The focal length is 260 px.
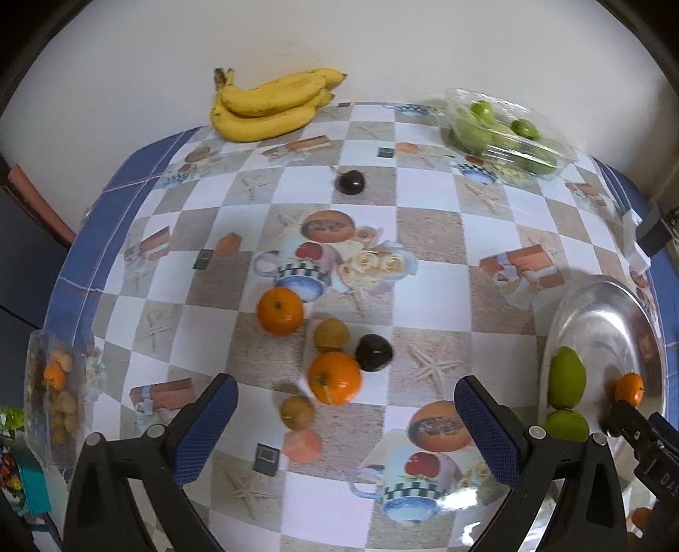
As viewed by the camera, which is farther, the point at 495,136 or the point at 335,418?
the point at 495,136

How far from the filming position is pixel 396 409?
176mm

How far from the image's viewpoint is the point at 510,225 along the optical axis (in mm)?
228

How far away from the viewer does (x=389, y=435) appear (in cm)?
16.9

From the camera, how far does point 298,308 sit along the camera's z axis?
0.192m

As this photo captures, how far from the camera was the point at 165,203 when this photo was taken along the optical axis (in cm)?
29.3

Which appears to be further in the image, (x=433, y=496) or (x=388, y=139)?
(x=388, y=139)

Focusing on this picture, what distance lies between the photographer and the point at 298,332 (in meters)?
0.206

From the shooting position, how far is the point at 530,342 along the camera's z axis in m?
0.182

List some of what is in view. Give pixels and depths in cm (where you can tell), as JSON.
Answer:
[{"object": "dark plum", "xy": [374, 353], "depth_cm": 17.4}, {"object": "bowl", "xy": [603, 306]}, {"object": "bananas", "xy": [272, 106], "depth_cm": 28.3}, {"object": "tablecloth", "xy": [429, 238], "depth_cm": 22.8}]

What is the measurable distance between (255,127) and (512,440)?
16.63 inches

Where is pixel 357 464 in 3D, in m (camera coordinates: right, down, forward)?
(0.010, 0.119, 0.161)

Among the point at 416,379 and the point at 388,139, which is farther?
the point at 388,139

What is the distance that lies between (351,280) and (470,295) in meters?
0.103

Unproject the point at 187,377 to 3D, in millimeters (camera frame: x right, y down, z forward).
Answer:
(-141, 71, 197)

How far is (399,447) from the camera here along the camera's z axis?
6.46 inches

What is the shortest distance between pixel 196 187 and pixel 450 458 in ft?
1.363

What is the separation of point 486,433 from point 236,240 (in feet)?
0.855
